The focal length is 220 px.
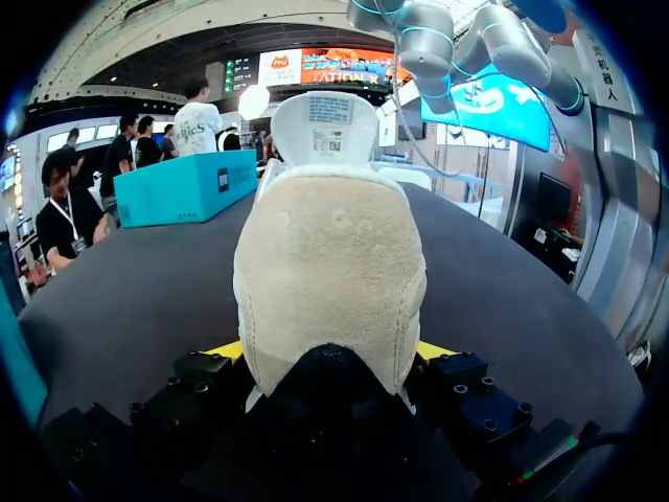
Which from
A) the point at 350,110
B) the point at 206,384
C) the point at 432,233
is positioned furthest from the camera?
the point at 432,233

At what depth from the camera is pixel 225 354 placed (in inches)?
3.22

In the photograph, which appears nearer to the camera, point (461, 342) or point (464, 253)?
point (461, 342)

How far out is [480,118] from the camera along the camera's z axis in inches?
42.30

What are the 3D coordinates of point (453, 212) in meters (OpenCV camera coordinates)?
(0.312, -0.112, 0.505)

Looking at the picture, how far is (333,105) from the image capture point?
11.5 centimetres

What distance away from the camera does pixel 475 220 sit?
0.468m

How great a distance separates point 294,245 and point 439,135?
18.160ft

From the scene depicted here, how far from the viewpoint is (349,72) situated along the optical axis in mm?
4651

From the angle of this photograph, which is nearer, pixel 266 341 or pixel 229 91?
pixel 266 341

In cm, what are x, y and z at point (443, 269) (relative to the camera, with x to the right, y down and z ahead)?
(13.8, 1.7, 25.1)

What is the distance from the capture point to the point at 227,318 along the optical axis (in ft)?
0.548

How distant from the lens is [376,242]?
6.8cm

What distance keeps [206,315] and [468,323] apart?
233 millimetres

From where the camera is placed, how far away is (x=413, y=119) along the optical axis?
493.2 centimetres

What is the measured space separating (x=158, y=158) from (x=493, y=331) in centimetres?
299.8

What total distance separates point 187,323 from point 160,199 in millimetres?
361

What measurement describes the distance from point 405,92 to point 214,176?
22.345 feet

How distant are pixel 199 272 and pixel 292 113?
0.204 meters

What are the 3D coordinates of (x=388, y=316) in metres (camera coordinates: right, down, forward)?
(0.018, 0.019, 0.067)

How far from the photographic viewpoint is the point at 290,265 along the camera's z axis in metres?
0.067

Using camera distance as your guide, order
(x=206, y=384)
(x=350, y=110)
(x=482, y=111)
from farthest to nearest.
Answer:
(x=482, y=111) → (x=350, y=110) → (x=206, y=384)

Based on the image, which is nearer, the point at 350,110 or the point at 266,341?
the point at 266,341
